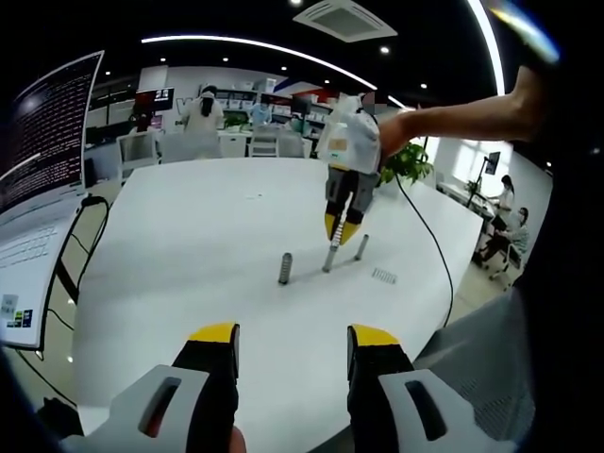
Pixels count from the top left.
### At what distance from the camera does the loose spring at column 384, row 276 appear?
1.2 feet

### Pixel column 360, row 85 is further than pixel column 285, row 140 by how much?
6.6 feet

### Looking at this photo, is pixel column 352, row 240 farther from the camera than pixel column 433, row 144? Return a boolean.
false

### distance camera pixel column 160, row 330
0.7 feet

